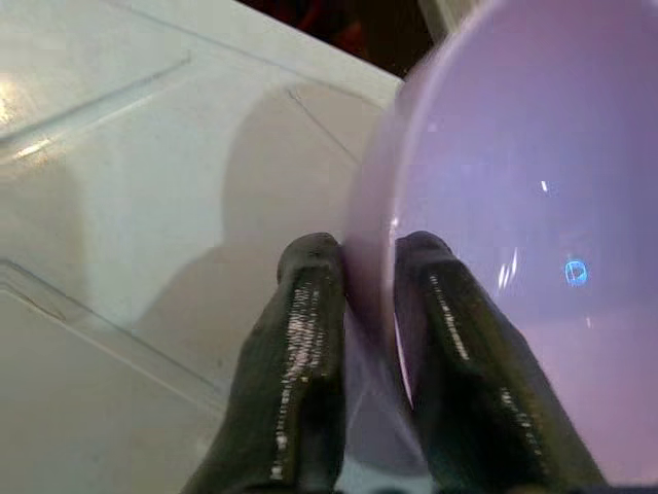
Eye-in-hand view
Question: Which one is more in the foreground, pixel x=34, y=165 or pixel x=254, y=226?
Answer: That's pixel x=34, y=165.

Question: how far between pixel x=92, y=443 and pixel x=34, y=165
Answer: My estimate is 63 mm.

Question: How far does the camera sit from pixel x=72, y=290?
Answer: The depth is 91 mm.

Question: What is the Euclidean distance between pixel x=254, y=226 and pixel x=59, y=348?
Answer: 57 mm or so.

Question: What distance is pixel x=108, y=70 from the camera at?
Answer: Roughly 112 mm.

